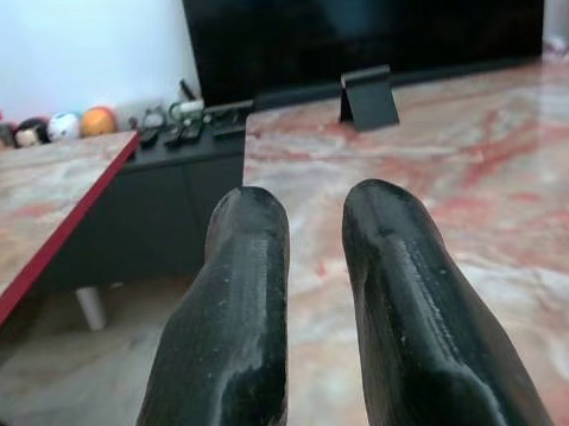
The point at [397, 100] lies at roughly 32.3 inches from the camera.
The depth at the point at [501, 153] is 20.7 inches.
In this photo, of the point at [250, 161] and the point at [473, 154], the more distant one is the point at [250, 161].
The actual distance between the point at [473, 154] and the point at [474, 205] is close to 5.2 inches.
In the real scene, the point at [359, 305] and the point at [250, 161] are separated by 22.4 inches, point to point.
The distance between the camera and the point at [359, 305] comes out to 3.5 inches.
